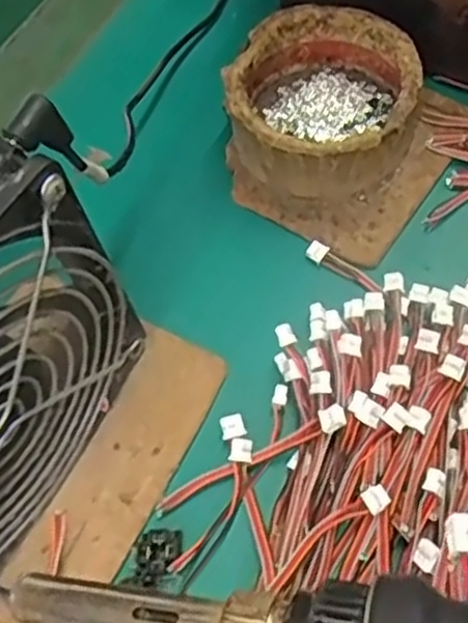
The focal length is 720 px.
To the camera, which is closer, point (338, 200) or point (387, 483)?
point (387, 483)

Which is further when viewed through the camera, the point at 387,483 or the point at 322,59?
the point at 322,59

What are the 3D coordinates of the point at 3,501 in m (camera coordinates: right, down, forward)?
(-0.071, 0.058, 0.244)

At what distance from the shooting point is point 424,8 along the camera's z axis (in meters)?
0.31

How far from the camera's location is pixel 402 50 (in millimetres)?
299

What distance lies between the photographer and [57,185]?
192 mm

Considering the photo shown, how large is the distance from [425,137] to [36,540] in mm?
228

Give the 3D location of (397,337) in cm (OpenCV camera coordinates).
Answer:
(6.4, 1.0, 27.9)

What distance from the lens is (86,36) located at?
0.38m

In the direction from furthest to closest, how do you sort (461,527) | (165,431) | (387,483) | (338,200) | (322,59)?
(322,59) → (338,200) → (165,431) → (387,483) → (461,527)

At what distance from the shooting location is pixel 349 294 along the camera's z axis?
11.82 inches

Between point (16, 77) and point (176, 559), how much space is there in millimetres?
251

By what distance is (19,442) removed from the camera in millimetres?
235

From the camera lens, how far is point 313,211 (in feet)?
1.03

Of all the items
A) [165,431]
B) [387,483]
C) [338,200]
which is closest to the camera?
[387,483]

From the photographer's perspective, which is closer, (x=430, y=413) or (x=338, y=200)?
(x=430, y=413)

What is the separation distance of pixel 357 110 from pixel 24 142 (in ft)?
0.61

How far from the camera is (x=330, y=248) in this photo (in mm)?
307

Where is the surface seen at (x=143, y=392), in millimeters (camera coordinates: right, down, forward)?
(-34, 30, 290)

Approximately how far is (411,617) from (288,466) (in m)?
0.15

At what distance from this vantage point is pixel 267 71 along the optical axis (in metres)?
0.34

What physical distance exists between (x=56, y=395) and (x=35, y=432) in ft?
0.04
